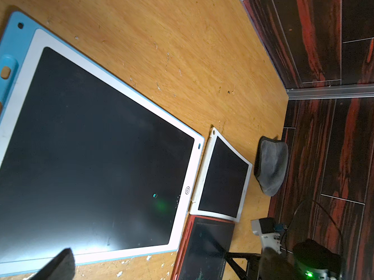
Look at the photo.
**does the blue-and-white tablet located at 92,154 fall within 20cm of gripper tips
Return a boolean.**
true

